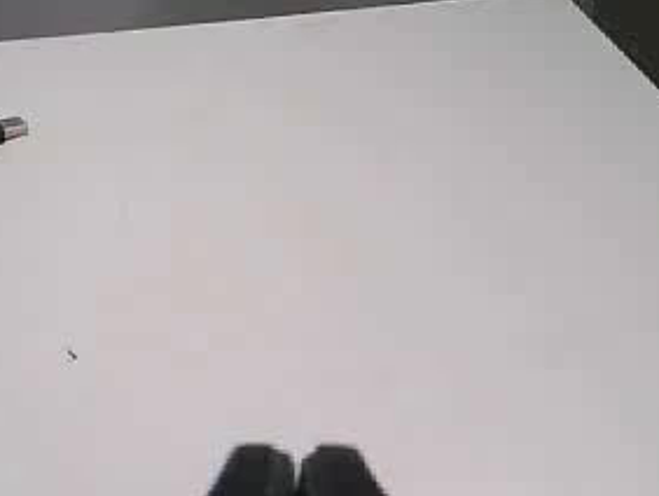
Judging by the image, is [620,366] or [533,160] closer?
[620,366]

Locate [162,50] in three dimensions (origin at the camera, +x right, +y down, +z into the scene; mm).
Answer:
(-95, -112, 650)

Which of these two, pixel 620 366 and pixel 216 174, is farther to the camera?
pixel 216 174

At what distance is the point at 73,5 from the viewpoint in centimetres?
108.4

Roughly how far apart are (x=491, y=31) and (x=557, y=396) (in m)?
0.324

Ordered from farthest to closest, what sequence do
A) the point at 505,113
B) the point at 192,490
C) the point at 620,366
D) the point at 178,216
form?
the point at 505,113
the point at 178,216
the point at 620,366
the point at 192,490

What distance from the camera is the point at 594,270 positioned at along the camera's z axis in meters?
0.464

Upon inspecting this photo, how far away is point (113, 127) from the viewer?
0.571 metres

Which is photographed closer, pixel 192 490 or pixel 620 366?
pixel 192 490

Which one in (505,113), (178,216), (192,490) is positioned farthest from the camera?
(505,113)

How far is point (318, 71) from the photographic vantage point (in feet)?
2.052

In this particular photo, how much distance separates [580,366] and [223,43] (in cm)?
32.9

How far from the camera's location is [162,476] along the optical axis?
36.6 centimetres

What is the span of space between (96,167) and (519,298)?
0.692ft

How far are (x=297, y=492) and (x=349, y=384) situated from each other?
0.303 metres

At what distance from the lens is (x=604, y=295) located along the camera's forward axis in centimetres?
44.9

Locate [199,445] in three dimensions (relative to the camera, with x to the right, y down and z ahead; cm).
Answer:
(-4.3, 6.5, 37.8)

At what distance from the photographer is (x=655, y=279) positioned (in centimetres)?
46.0

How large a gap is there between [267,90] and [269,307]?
7.67 inches

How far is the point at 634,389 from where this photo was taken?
0.403 metres

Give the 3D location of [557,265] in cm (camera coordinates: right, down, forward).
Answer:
(9.1, 0.7, 46.8)

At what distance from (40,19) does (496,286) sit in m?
0.748

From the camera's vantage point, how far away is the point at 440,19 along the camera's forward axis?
2.246 feet
